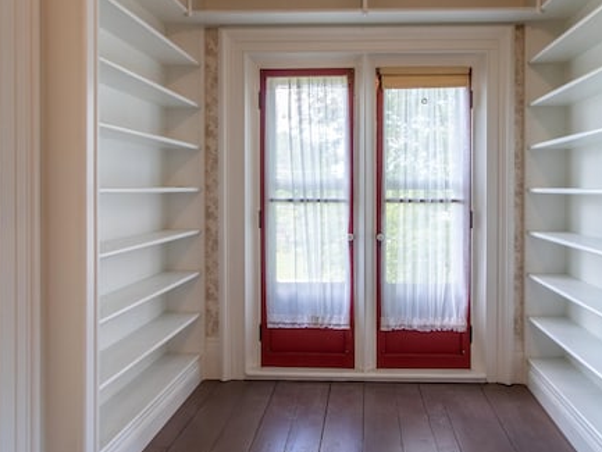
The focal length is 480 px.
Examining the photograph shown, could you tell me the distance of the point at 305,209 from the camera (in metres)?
3.27

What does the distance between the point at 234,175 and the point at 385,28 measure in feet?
4.53

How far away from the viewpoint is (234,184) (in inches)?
126

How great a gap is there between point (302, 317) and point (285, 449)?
3.34 ft

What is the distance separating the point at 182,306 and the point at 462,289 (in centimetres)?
186

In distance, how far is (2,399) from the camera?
1729 millimetres

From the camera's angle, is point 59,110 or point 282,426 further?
point 282,426

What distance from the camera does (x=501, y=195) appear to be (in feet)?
9.99

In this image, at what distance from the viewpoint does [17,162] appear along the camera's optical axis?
172 centimetres

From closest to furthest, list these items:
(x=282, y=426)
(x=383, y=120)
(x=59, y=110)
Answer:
(x=59, y=110)
(x=282, y=426)
(x=383, y=120)

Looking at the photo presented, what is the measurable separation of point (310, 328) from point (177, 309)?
2.97 ft

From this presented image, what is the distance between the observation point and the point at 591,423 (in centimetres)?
224

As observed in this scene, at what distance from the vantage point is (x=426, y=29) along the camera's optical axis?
3012mm

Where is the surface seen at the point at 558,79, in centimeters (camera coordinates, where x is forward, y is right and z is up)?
(296, 165, 93)

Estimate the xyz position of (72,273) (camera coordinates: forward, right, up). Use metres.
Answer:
(1.81, -0.83, -0.17)

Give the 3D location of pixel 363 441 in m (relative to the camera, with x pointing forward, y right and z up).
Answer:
(2.48, 0.32, -1.09)

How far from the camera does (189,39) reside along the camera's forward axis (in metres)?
3.12

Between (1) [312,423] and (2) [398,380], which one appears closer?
(1) [312,423]

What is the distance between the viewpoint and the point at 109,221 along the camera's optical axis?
2500mm

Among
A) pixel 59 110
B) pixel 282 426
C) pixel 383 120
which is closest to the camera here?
pixel 59 110

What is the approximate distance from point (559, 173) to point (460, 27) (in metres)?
1.13

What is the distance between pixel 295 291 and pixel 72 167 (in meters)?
1.85
